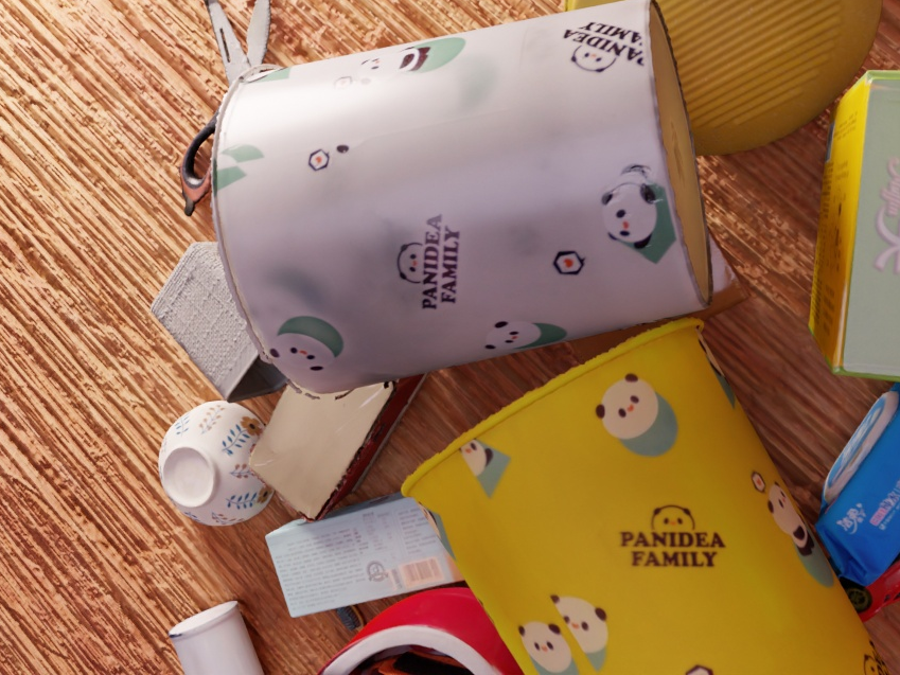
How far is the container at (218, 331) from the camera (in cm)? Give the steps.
Opposite edges: (192, 243), (269, 394)
Real size: about 14.5 cm
Apparent size = sqrt((269 - 192)^2 + (394 - 243)^2) = 169 px
Focal length: about 970 px
Depth = focal length * real size / apparent size = 970 * 14.5 / 169 = 83.2 cm
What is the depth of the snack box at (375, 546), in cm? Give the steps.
Opposite edges: (278, 578), (437, 534)
Real size: about 13.8 cm
Apparent size = sqrt((437 - 278)^2 + (578 - 534)^2) = 165 px
Depth = focal length * real size / apparent size = 970 * 13.8 / 165 = 81.1 cm
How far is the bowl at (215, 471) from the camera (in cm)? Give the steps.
Opposite edges: (215, 400), (215, 526)
Real size: about 11.2 cm
Apparent size = 526 - 400 = 126 px
Depth = focal length * real size / apparent size = 970 * 11.2 / 126 = 86.2 cm
